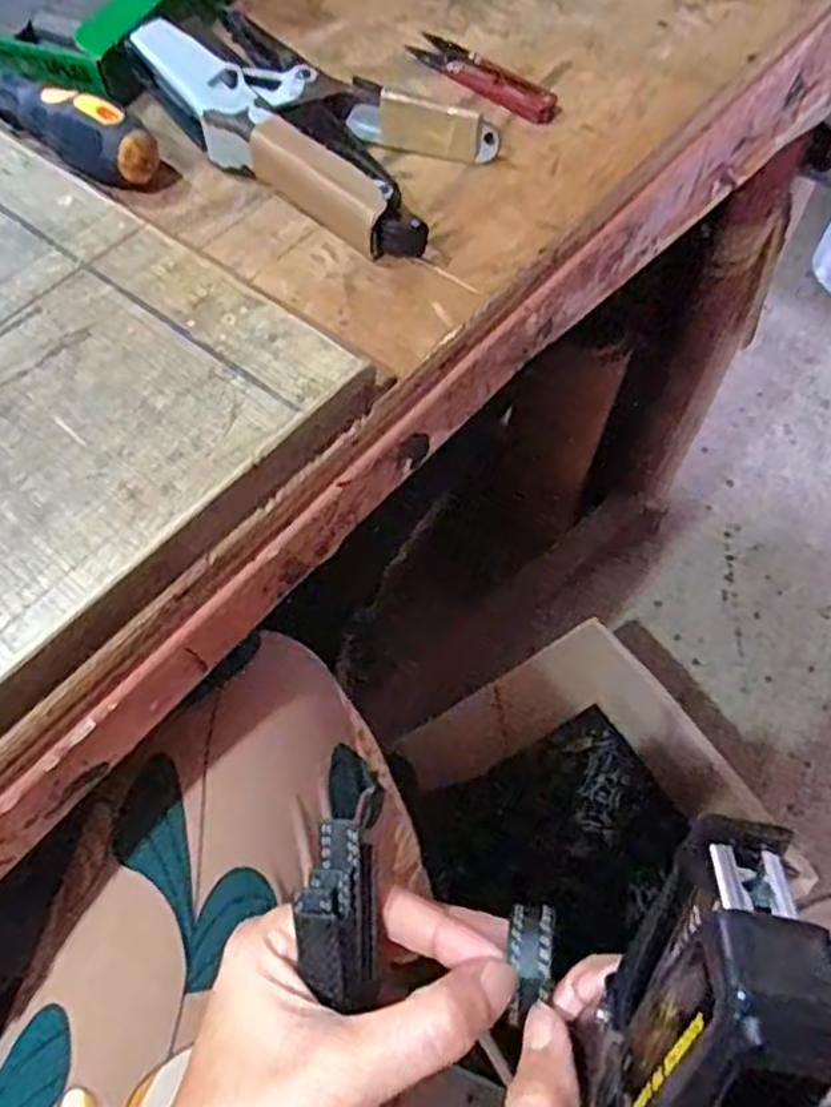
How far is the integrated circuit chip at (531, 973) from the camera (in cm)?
24.2
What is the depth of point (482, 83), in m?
0.419
